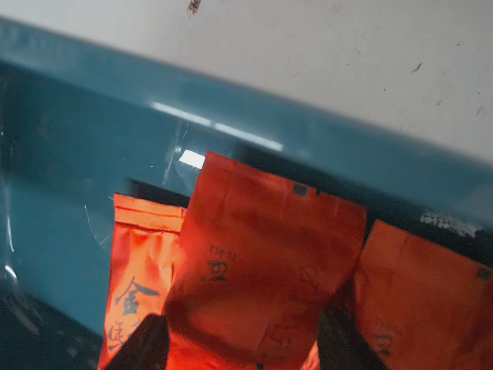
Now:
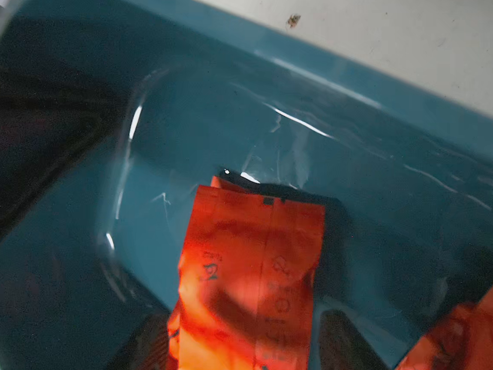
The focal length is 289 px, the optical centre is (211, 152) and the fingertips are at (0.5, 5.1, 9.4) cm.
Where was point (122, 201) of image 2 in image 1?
[13, 231]
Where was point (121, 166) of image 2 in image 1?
out of view
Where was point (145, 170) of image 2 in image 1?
[32, 193]
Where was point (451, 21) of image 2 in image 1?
out of view
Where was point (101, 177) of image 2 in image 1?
out of view
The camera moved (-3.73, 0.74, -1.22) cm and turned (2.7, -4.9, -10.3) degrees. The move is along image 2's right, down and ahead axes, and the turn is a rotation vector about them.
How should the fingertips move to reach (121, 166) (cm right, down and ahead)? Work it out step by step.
In image 1: out of view, so can't triangulate
Estimated depth ≈ 16.5 cm
Right of the camera = (x − centre x) × depth / focal length = (121 − 211) × 16.5 / 289 = -5.1 cm
Down from the camera = (y − centre y) × depth / focal length = (166 − 152) × 16.5 / 289 = 0.8 cm
Offset = (right, down, depth) − fingertips = (-5.1, 0.8, 16.5) − (0.5, 5.1, 9.4) = (-5.6, -4.3, 7.1) cm
Is that point where the fingertips would close? no
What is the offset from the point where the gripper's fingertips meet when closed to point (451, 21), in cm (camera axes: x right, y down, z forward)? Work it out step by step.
In image 1: out of view, so can't triangulate
Estimated depth ≈ 16.0 cm
Right of the camera ≈ 13.3 cm
Down from the camera ≈ -6.8 cm
Offset = (right, down, depth) − fingertips = (13.3, -6.8, 16.0) − (0.5, 5.1, 9.4) = (12.8, -11.9, 6.6) cm
Is that point where the fingertips would close? no
